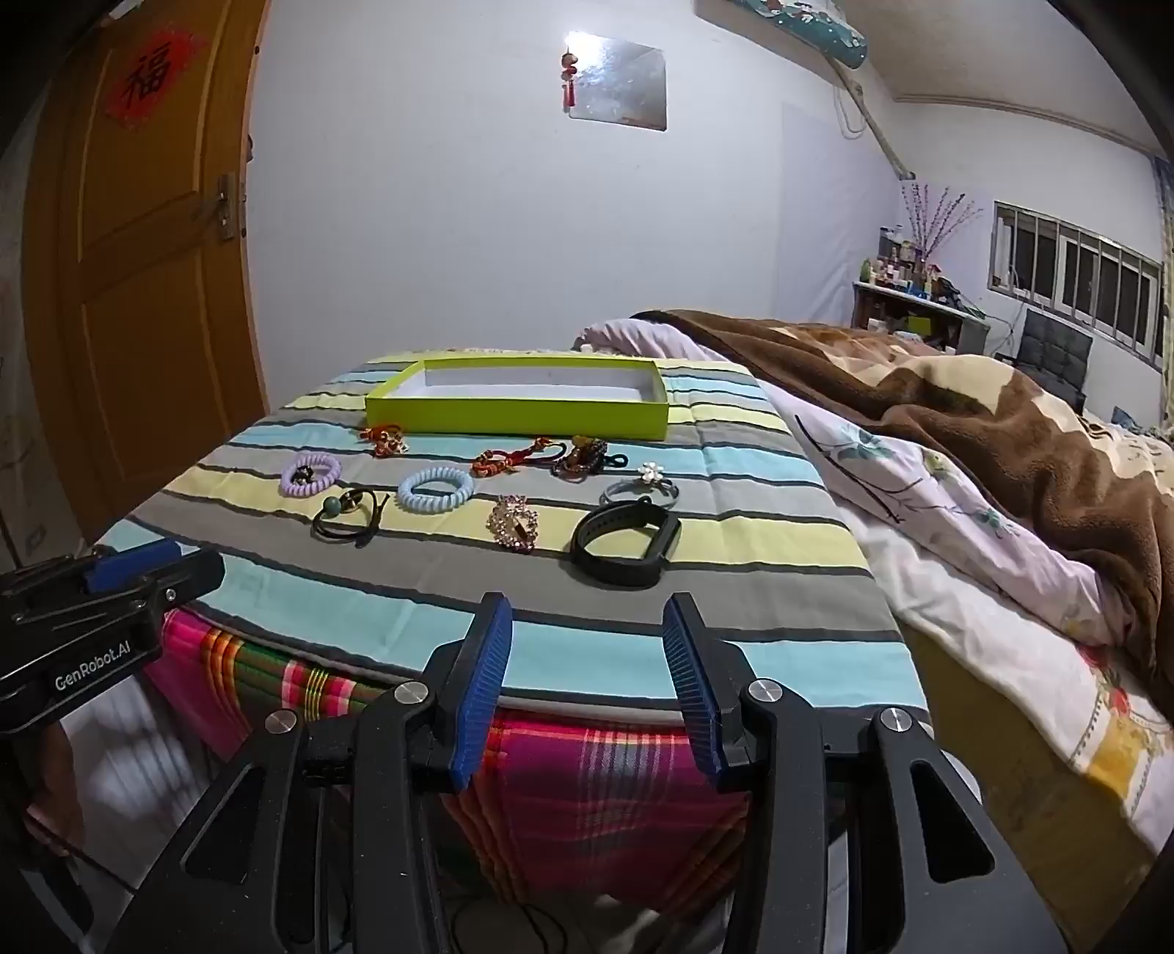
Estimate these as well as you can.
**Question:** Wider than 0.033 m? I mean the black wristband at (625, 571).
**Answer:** yes

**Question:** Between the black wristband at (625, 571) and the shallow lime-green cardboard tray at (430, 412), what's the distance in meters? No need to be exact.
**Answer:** 0.25 m

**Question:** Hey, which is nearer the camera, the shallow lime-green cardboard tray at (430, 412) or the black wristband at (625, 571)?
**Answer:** the black wristband

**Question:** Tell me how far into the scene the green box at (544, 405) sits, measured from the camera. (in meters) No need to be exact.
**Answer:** 0.37 m

